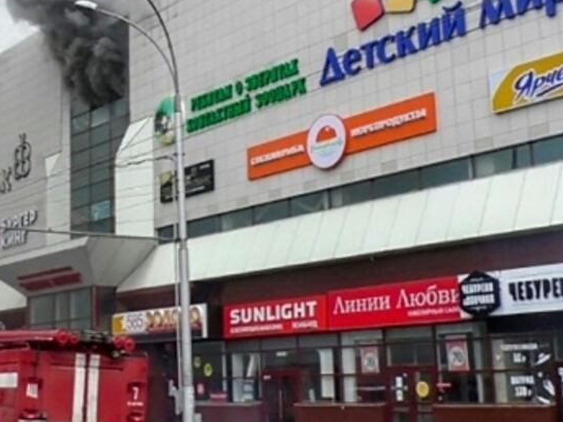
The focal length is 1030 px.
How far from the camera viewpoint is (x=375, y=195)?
1181 inches

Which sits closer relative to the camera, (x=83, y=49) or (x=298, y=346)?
(x=298, y=346)

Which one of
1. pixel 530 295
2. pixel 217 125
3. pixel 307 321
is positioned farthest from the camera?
pixel 217 125

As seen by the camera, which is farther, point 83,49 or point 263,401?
point 83,49

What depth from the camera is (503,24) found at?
27.1m

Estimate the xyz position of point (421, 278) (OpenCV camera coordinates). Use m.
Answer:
(3.65, 1.76, 27.75)

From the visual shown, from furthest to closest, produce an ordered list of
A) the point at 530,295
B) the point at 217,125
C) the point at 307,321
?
the point at 217,125 > the point at 307,321 > the point at 530,295

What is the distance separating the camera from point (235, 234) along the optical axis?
110ft

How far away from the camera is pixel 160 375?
1429 inches

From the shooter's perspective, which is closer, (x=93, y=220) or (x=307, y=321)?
(x=307, y=321)

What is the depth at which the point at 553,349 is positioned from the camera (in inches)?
972

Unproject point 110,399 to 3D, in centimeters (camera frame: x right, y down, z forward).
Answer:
(-275, 304, 1638)

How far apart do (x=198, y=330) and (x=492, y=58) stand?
12746 millimetres

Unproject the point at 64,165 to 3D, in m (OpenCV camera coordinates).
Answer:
(-9.34, -1.96, 43.65)

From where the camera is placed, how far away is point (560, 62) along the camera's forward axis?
25.8 m

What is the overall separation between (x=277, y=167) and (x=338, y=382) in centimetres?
719

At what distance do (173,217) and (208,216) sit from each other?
1.93 metres

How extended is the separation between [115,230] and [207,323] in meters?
7.84

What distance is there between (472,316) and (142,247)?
1472 centimetres

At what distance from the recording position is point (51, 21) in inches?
1597

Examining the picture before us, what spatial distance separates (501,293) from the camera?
25184 mm

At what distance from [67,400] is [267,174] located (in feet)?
59.1

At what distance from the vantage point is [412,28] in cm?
2920
